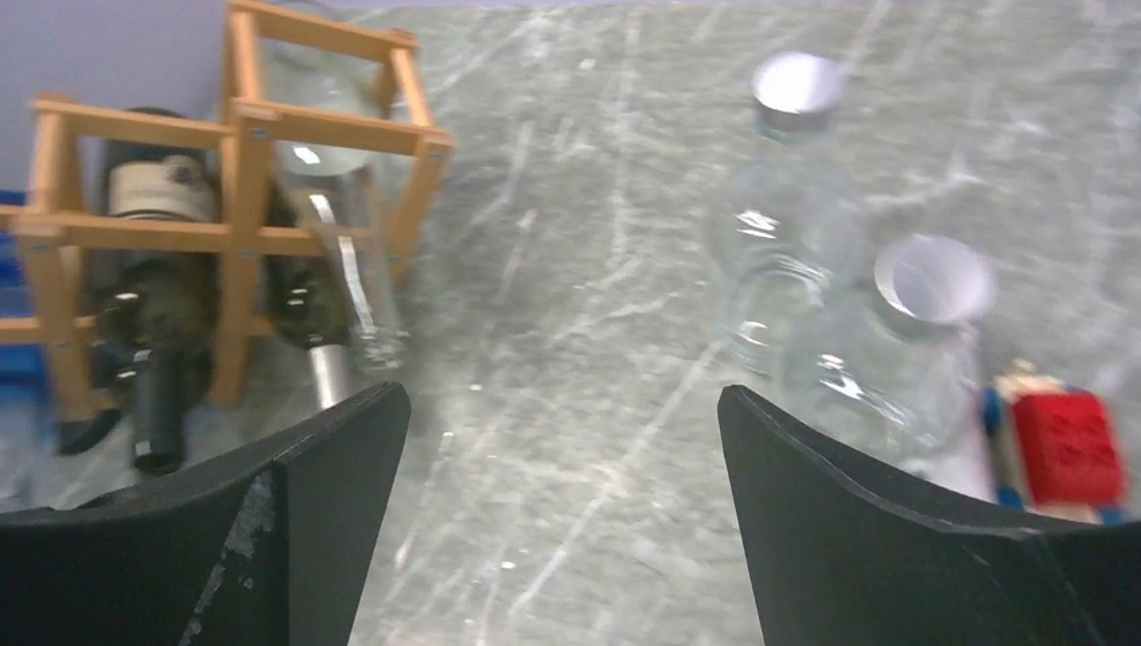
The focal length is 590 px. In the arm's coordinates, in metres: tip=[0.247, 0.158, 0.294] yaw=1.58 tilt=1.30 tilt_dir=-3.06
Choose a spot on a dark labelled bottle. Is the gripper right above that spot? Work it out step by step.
Dark labelled bottle: at (303, 285)
Going straight down, the gripper lands at: (681, 514)
Error right in the image ~ -0.269 m
Error up in the image ~ 0.163 m
Image right, in the arm's axes = (cos(yaw), sin(yaw)) = (cos(1.58), sin(1.58)) = (-0.009, 1.000)
Image up, in the arm's axes = (-sin(yaw), cos(yaw)) = (-1.000, -0.009)
Move = error right * image right + error up * image up = -0.269 * (-0.009, 1.000) + 0.163 * (-1.000, -0.009) = (-0.161, -0.270) m
Goal = tip + move = (0.247, 0.158) + (-0.161, -0.270) = (0.086, -0.112) m
Length of the move = sqrt((-0.161)**2 + (-0.270)**2) = 0.314 m
Lined up (within 0.02 m)? 0.314 >= 0.02, so no
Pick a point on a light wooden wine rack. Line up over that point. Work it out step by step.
Light wooden wine rack: at (53, 228)
Going straight down, the gripper lands at: (681, 514)
Error right in the image ~ -0.331 m
Error up in the image ~ 0.142 m
Image right, in the arm's axes = (cos(yaw), sin(yaw)) = (cos(1.58), sin(1.58)) = (-0.009, 1.000)
Image up, in the arm's axes = (-sin(yaw), cos(yaw)) = (-1.000, -0.009)
Move = error right * image right + error up * image up = -0.331 * (-0.009, 1.000) + 0.142 * (-1.000, -0.009) = (-0.139, -0.332) m
Goal = tip + move = (0.247, 0.158) + (-0.139, -0.332) = (0.108, -0.174) m
Length of the move = sqrt((-0.139)**2 + (-0.332)**2) = 0.360 m
Lined up before moving (within 0.02 m)? 0.360 >= 0.02, so no
